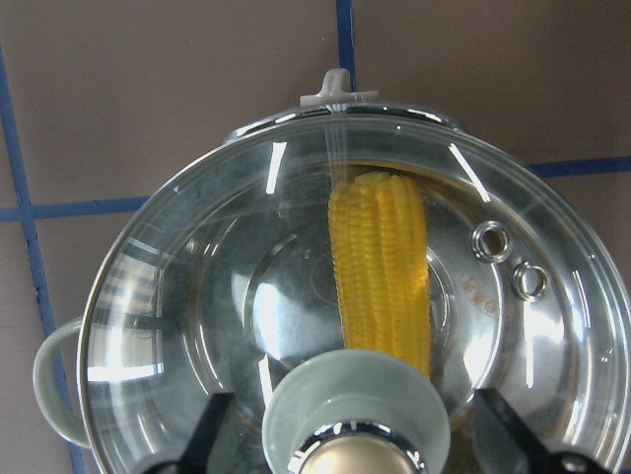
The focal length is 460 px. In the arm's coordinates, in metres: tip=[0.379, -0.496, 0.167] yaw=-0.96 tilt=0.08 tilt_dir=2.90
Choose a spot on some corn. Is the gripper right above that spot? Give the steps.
Corn: at (376, 211)
Going straight down, the gripper lands at: (352, 405)
Error right in the image ≈ 0.012 m
Error up in the image ≈ 0.061 m
Image right, in the arm's axes = (cos(yaw), sin(yaw)) = (cos(-0.96), sin(-0.96)) = (0.574, -0.819)
Image up, in the arm's axes = (-sin(yaw), cos(yaw)) = (0.819, 0.574)
Move = error right * image right + error up * image up = 0.012 * (0.574, -0.819) + 0.061 * (0.819, 0.574) = (0.057, 0.025) m
Target = tip + move = (0.379, -0.496) + (0.057, 0.025) = (0.436, -0.471) m
Length of the move = sqrt(0.057^2 + 0.025^2) = 0.062 m
Lined up (within 0.02 m)? 0.062 >= 0.02, so no
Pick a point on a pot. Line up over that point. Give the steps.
Pot: at (213, 298)
Going straight down, the gripper lands at: (352, 405)
Error right in the image ≈ -0.081 m
Error up in the image ≈ 0.007 m
Image right, in the arm's axes = (cos(yaw), sin(yaw)) = (cos(-0.96), sin(-0.96)) = (0.574, -0.819)
Image up, in the arm's axes = (-sin(yaw), cos(yaw)) = (0.819, 0.574)
Move = error right * image right + error up * image up = -0.081 * (0.574, -0.819) + 0.007 * (0.819, 0.574) = (-0.041, 0.070) m
Target = tip + move = (0.379, -0.496) + (-0.041, 0.070) = (0.338, -0.426) m
Length of the move = sqrt((-0.041)^2 + 0.070^2) = 0.081 m
Lined up already (within 0.02 m)? 0.081 >= 0.02, so no
